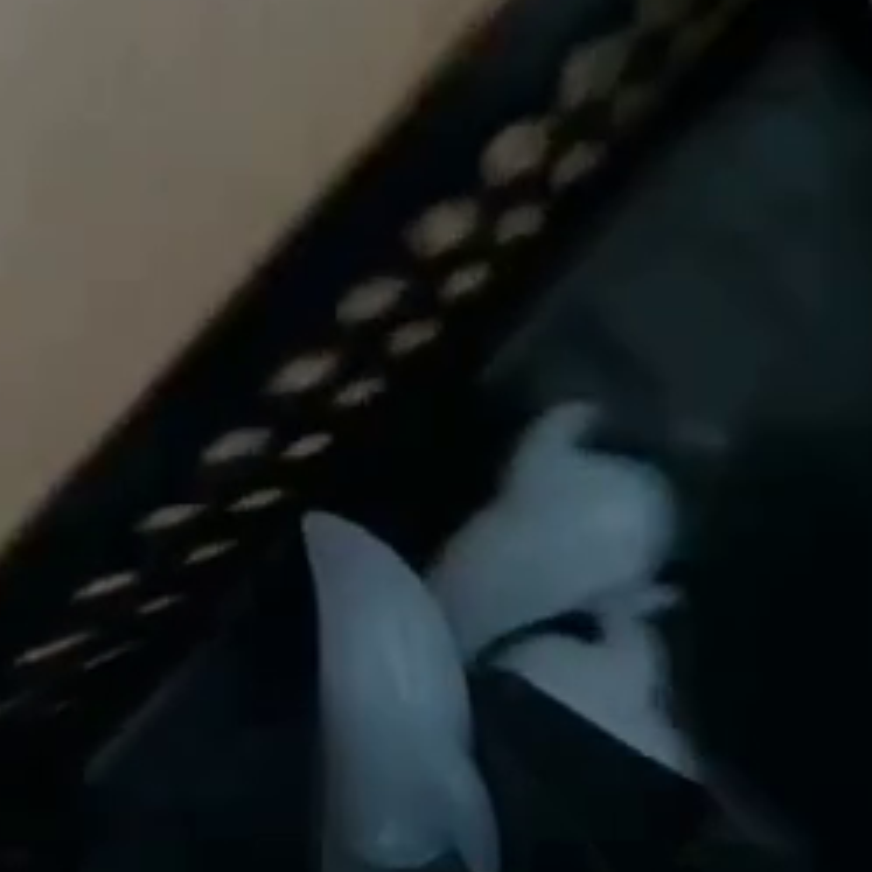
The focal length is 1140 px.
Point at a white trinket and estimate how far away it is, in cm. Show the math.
Position in the image: (383, 712)
Edges: (388, 548), (414, 866)
Span in pixels = sqrt((414 - 388)^2 + (866 - 548)^2) = 319 px
Actual span: about 2.8 cm
Depth = focal length * actual span / span in pixels = 1140 * 2.8 / 319 = 10.0 cm
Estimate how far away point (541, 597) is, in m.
0.104
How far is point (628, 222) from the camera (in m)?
0.108
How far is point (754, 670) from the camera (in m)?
0.113
